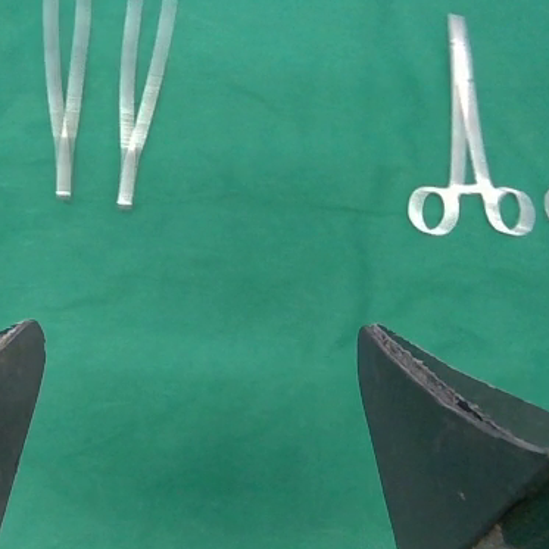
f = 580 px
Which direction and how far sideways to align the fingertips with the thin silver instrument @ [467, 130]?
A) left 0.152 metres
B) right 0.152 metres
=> B
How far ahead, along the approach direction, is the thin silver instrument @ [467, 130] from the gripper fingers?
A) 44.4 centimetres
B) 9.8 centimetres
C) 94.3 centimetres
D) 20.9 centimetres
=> D
